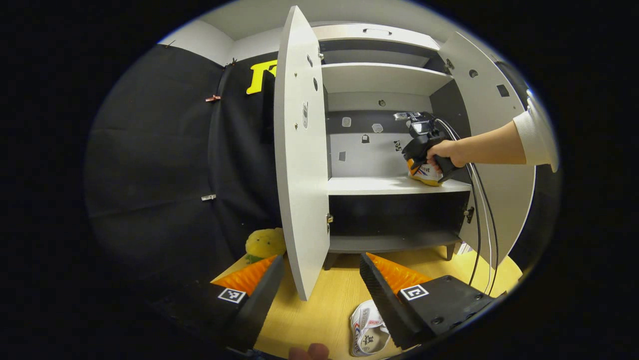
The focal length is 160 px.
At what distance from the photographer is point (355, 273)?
45.2cm

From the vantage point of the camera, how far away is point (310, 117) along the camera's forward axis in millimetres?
269

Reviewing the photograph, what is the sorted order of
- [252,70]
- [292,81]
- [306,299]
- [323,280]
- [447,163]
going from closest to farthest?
1. [292,81]
2. [306,299]
3. [447,163]
4. [323,280]
5. [252,70]

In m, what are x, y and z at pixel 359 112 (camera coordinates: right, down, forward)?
(0.177, -0.340, 0.623)

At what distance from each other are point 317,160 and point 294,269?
231mm

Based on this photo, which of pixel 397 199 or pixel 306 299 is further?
pixel 397 199

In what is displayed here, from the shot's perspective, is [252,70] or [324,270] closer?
[324,270]

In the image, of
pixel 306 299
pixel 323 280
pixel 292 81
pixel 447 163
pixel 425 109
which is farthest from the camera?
pixel 425 109

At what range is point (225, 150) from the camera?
2.846ft

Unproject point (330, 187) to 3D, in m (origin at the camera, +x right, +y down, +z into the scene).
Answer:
(0.034, 0.023, 0.460)

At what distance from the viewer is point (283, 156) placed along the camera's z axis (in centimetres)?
17.3

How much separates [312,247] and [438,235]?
0.44 m

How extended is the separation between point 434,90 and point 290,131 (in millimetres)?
712

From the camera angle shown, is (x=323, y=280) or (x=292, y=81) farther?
(x=323, y=280)

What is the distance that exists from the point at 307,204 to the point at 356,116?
21.87 inches

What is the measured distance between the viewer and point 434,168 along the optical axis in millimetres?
334

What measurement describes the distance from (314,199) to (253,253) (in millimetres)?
397

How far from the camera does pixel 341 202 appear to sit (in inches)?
26.76

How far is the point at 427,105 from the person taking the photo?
1.784 ft

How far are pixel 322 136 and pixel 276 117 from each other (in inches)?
8.68

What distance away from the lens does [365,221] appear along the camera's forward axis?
607 mm

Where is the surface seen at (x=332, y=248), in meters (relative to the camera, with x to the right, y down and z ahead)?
(0.039, 0.227, 0.436)

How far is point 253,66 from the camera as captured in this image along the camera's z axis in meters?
0.78
